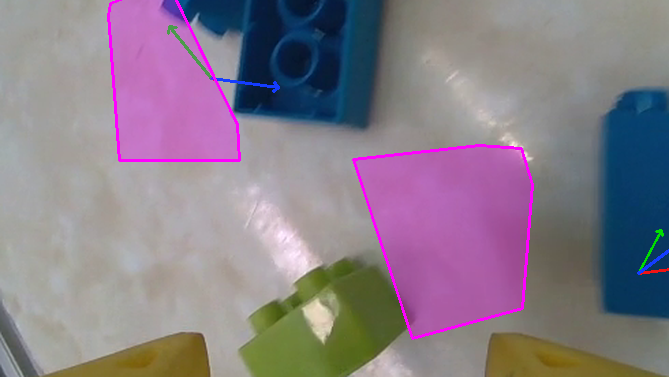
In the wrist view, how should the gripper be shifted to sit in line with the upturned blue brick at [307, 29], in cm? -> Left by 1.0 centimetres and up by 4.1 centimetres.
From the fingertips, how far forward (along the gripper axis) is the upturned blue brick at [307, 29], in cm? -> 7.6 centimetres.
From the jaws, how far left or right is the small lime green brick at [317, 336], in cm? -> Left by 0.7 centimetres.
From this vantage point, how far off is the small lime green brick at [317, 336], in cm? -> 12.4 centimetres.
